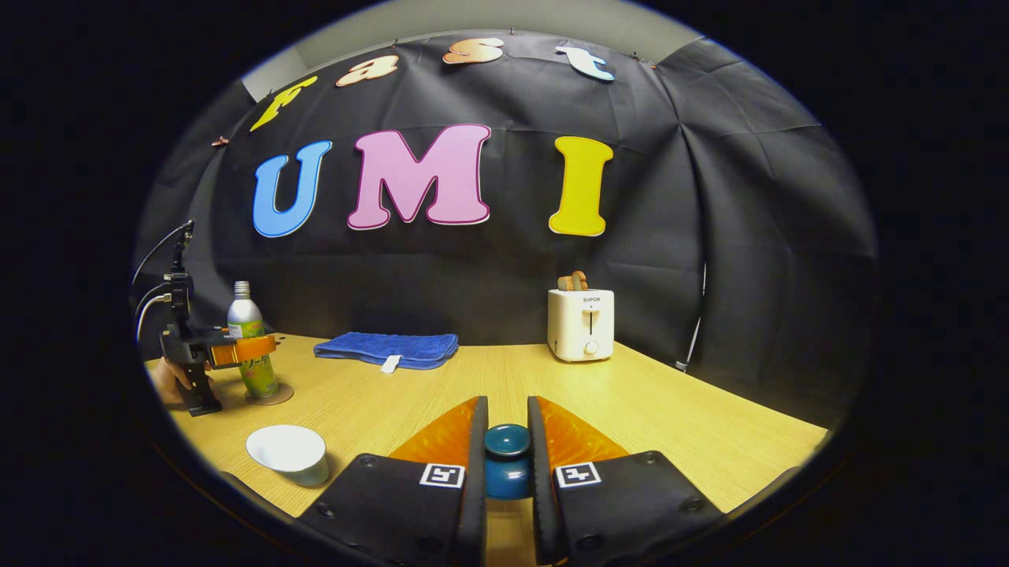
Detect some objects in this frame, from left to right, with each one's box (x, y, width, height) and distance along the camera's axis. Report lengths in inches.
blue towel: [314, 332, 144, 37]; 21.4 in
pink letter M: [348, 124, 143, 106]; 21.6 in
white toaster: [547, 289, 68, 72]; 19.1 in
yellow letter I: [548, 136, 65, 100]; 21.6 in

